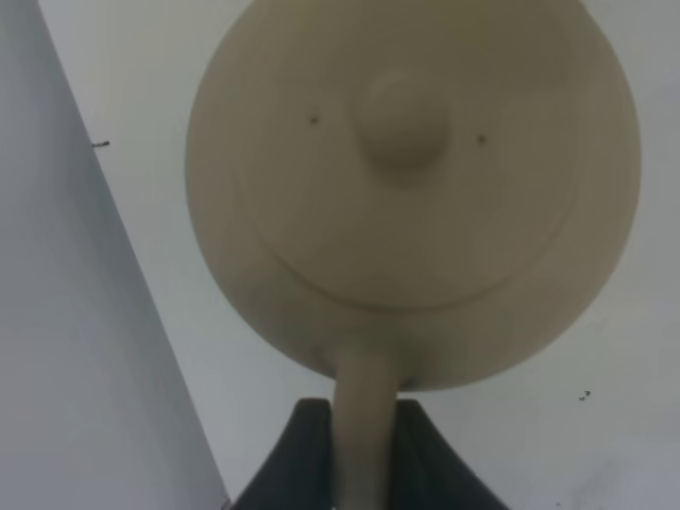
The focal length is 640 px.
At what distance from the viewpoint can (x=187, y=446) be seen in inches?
13.89

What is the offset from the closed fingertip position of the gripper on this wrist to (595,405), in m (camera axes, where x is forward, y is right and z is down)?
(0.115, 0.088, 0.024)

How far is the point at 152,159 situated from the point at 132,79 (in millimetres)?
34

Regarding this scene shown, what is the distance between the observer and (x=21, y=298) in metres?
0.321

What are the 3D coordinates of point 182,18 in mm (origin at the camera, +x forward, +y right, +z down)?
(235, -59, -87)

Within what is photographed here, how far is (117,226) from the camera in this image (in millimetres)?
306

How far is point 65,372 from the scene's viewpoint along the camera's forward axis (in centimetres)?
33.0

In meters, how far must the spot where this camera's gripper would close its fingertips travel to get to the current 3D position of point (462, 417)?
0.157

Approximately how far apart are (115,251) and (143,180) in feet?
0.166

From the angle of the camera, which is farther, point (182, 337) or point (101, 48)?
point (182, 337)

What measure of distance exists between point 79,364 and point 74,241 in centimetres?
6.4

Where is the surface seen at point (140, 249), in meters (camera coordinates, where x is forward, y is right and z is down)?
(0.304, -0.096, -0.005)

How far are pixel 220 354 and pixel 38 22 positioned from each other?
0.164 meters

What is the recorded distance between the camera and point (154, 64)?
0.250 metres

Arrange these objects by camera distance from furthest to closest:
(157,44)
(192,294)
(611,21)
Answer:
(192,294), (157,44), (611,21)

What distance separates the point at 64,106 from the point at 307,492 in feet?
0.816

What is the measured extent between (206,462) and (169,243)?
0.446 ft

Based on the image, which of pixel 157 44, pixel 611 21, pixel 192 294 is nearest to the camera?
pixel 611 21

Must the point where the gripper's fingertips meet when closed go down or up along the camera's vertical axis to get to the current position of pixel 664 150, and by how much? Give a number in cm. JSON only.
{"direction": "up", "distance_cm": 6.1}

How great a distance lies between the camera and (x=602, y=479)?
25.4 centimetres

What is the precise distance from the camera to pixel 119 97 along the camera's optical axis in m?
0.266

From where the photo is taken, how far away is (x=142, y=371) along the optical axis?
1.116 feet

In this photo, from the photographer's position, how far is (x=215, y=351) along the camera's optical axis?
12.41 inches

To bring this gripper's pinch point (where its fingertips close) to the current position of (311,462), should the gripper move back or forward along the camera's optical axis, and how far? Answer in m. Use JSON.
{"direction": "back", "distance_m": 0.029}

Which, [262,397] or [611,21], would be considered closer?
[611,21]

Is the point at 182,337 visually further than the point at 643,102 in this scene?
Yes

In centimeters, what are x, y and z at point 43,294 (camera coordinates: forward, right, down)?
(32.5, -15.1, 1.8)
